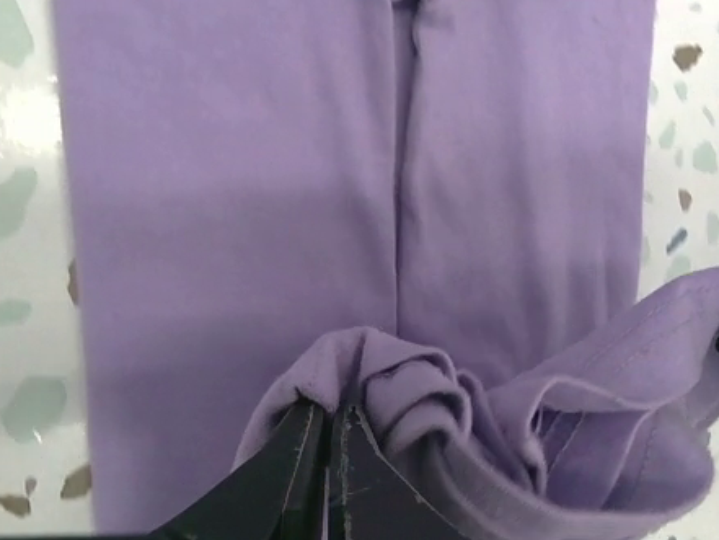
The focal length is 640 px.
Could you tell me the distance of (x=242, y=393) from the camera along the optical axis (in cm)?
20.9

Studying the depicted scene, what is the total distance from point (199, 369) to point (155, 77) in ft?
0.295

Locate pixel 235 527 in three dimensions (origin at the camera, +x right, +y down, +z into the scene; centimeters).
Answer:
(-1.5, 3.1, 7.5)

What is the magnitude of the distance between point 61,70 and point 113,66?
1.4 centimetres

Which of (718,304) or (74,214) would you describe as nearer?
(718,304)

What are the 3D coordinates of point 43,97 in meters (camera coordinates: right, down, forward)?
(-0.088, -0.048, 0.179)

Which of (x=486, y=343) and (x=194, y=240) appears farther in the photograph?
(x=486, y=343)

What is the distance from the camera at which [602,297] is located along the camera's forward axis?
0.276 m

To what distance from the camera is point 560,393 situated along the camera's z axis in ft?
0.479

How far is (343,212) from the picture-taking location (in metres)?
0.216

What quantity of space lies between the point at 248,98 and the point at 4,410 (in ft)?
0.386

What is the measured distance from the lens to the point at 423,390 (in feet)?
0.428

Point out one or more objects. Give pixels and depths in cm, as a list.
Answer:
- lavender t-shirt (240, 155): 20.1 cm

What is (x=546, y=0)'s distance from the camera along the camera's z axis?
24.9 centimetres

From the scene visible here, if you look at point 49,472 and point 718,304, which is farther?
point 49,472

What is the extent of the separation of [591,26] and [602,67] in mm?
17

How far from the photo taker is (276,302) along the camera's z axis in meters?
0.211

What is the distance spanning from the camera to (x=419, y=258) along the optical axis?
232 mm
